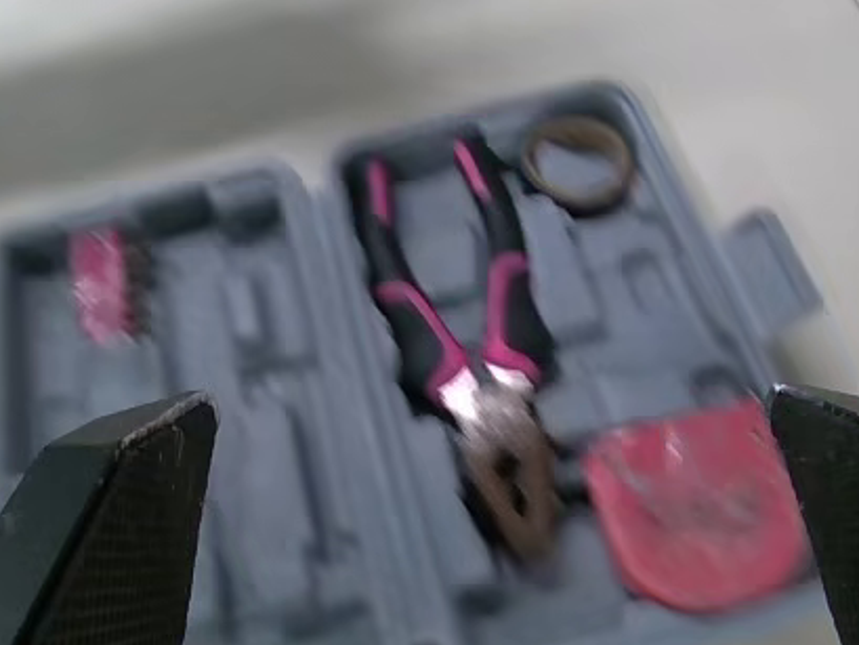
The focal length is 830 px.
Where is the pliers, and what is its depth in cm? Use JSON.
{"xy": [488, 406], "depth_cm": 25.5}
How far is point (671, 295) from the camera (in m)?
0.276
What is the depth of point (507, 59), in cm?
34.0
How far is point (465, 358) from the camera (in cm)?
26.3
